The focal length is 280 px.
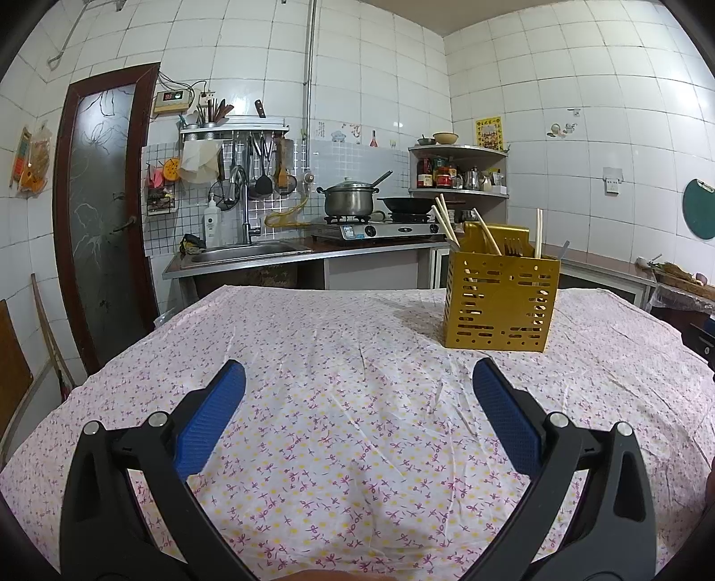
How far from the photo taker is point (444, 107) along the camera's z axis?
197.8cm

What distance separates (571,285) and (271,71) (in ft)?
6.640

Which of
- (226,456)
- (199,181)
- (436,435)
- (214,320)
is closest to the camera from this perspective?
(226,456)

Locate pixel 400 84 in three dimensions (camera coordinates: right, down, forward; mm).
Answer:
(333, -1554, 1707)

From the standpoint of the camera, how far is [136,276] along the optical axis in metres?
1.150

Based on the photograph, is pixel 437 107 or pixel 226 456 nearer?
pixel 226 456

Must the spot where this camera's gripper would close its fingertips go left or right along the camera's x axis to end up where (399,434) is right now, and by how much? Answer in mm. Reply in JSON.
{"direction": "right", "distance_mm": 36}

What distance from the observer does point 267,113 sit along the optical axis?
1315 mm

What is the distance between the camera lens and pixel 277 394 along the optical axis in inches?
10.08

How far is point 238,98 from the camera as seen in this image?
3.936 feet

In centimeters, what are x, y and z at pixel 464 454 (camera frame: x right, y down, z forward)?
(8.7, 13.6, 18.0)

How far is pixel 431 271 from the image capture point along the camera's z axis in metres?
1.423

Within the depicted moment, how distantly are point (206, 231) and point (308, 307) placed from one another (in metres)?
1.080

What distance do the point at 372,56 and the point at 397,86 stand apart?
0.320m

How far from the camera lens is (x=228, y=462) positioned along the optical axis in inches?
6.45

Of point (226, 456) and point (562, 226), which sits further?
point (562, 226)

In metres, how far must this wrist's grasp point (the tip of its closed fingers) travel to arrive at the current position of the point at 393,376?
0.181

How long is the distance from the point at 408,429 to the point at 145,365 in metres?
0.320

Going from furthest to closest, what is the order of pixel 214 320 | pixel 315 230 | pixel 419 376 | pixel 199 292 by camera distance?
1. pixel 315 230
2. pixel 199 292
3. pixel 214 320
4. pixel 419 376

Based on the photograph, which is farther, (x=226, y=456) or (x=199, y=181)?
(x=199, y=181)

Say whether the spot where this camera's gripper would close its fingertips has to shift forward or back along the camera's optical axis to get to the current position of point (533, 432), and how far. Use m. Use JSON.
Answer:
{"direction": "back", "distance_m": 0.072}

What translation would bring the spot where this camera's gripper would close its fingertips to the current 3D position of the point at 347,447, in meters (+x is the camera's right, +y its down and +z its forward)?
(-0.008, 0.095, 0.064)

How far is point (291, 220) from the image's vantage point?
1.537 meters

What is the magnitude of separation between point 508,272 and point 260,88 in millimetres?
1658

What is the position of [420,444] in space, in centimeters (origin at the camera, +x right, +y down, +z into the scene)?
(5.2, 13.1, 19.7)

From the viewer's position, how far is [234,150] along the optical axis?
49.26 inches

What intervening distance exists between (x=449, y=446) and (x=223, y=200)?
4.812 ft
